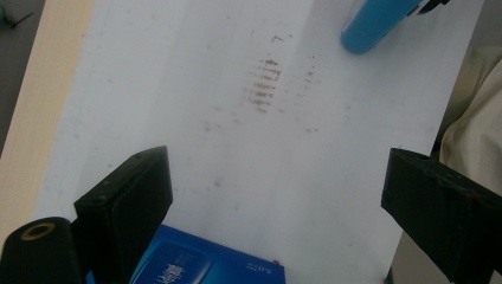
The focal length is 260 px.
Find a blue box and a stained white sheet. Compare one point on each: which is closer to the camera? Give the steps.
Blue box: pixel (206, 266), depth ~ 29.5 cm
Stained white sheet: pixel (249, 129), depth ~ 35.3 cm
Compare the depths: 29.5 < 35.3
Answer: blue box
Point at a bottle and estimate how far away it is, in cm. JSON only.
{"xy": [373, 23], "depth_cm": 27.2}
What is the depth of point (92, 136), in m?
0.368
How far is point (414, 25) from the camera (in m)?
0.340
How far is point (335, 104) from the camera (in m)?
0.347
